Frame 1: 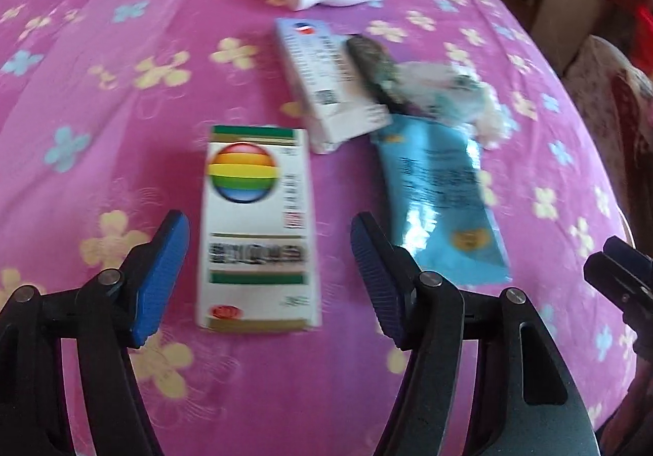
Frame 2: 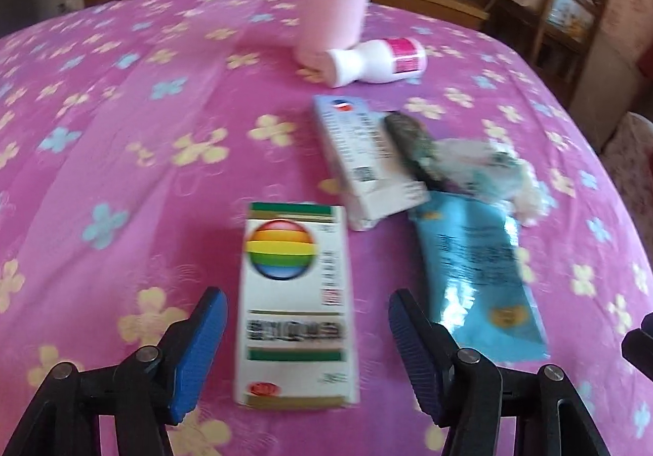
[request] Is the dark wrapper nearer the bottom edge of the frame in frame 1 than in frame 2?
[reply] No
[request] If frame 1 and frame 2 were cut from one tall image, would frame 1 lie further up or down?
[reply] Down
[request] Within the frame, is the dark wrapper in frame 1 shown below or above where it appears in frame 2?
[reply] Above
